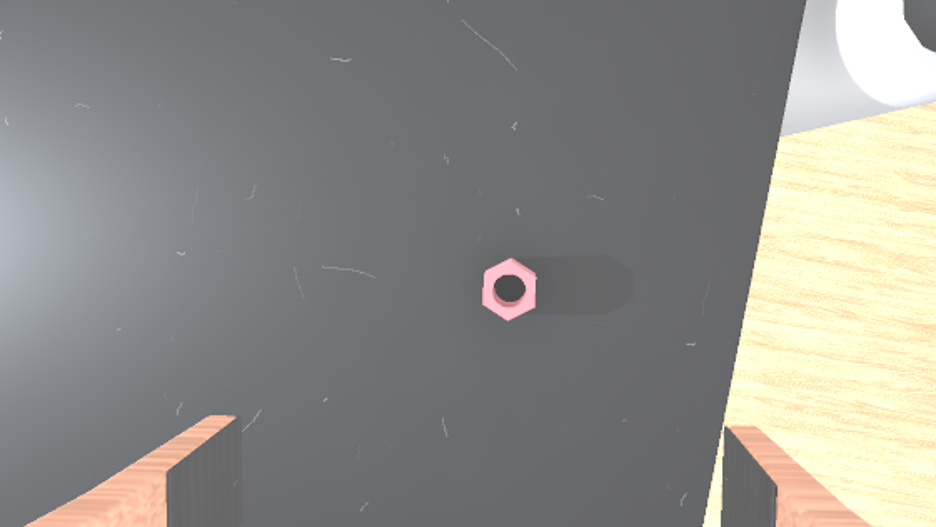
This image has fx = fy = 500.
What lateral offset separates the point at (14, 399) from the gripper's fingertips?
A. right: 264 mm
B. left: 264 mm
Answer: B. left: 264 mm
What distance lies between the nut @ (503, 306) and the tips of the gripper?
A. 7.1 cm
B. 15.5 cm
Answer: B. 15.5 cm
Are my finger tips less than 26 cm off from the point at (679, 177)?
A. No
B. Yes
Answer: B. Yes
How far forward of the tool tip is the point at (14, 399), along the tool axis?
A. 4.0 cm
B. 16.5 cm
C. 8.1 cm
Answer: B. 16.5 cm
